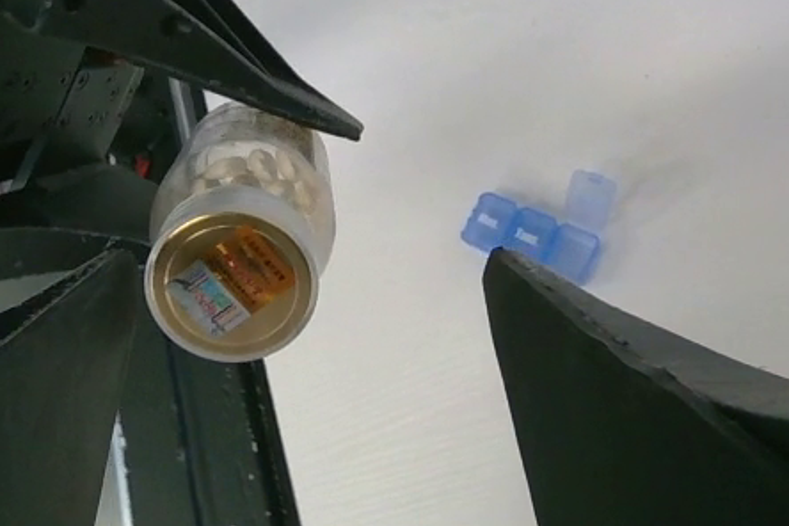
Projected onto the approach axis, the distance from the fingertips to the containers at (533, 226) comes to 0.187 m.
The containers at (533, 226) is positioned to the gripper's right.
